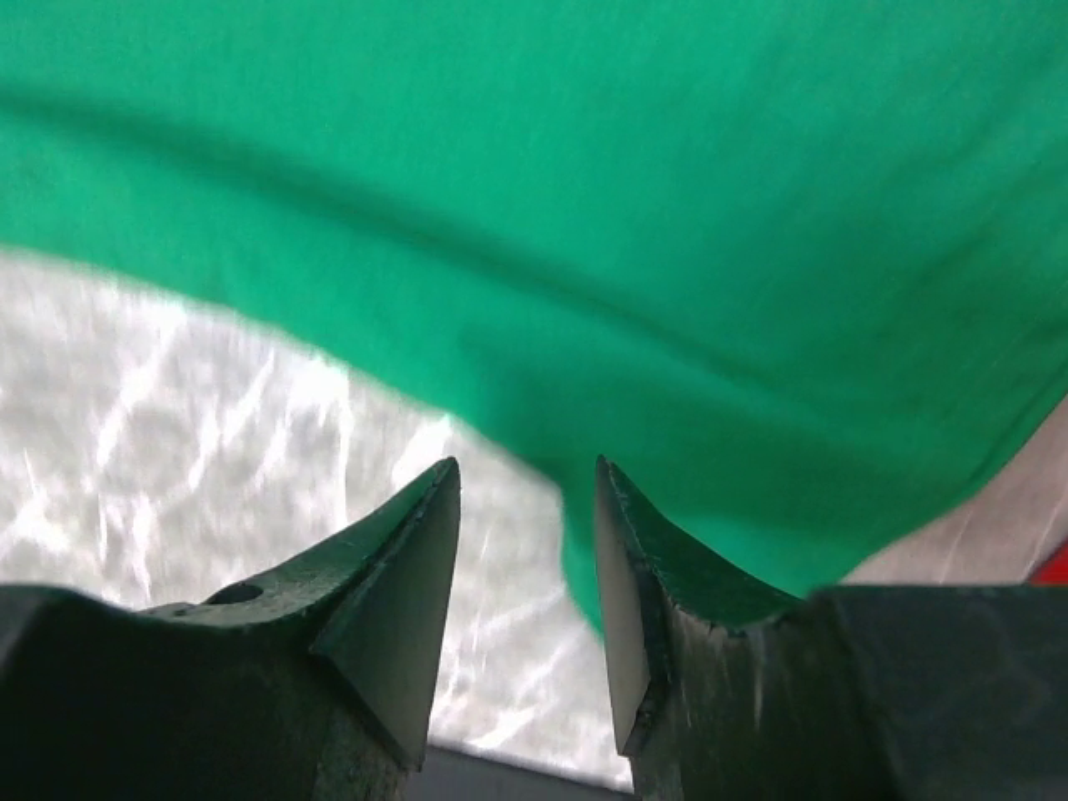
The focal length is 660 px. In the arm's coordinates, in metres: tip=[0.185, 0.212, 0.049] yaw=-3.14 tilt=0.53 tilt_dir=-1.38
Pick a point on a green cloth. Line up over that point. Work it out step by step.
Green cloth: pixel (736, 249)
Where the gripper would land: (543, 420)
Offset right in the image ≈ 0.048 m
Offset up in the image ≈ 0.047 m
Image right, in the arm's axes = (cos(yaw), sin(yaw)) = (cos(-3.14), sin(-3.14)) = (-1.000, -0.002)
Image up, in the arm's axes = (-sin(yaw), cos(yaw)) = (0.002, -1.000)
Move = offset right × image right + offset up × image up = 0.048 × (-1.000, -0.002) + 0.047 × (0.002, -1.000) = (-0.048, -0.047) m
Target = tip + move = (0.185, 0.212) + (-0.048, -0.047) = (0.137, 0.165) m
Length of the move = √((-0.048)² + (-0.047)²) = 0.067 m
Lined up to begin with (within 0.02 m)? 0.067 ≥ 0.02, so no
